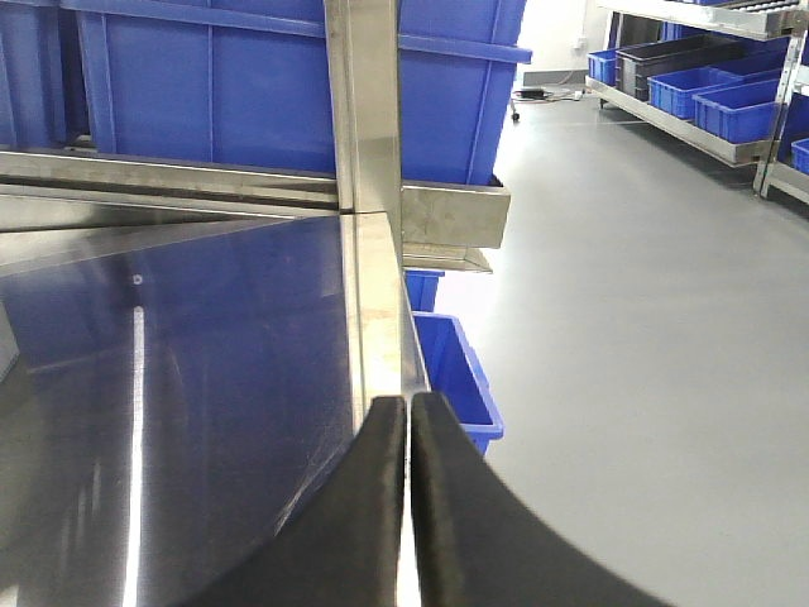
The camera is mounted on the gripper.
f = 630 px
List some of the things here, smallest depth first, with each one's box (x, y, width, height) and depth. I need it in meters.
1. blue plastic bin: [0, 0, 66, 148]; 0.659 m
2. blue plastic bin: [63, 0, 468, 185]; 0.662 m
3. blue plastic bin: [413, 312, 91, 142]; 1.078 m
4. blue plastic bin: [791, 139, 18, 34]; 2.647 m
5. blue plastic bin: [694, 80, 85, 63]; 2.853 m
6. blue plastic bin: [648, 67, 94, 53]; 3.381 m

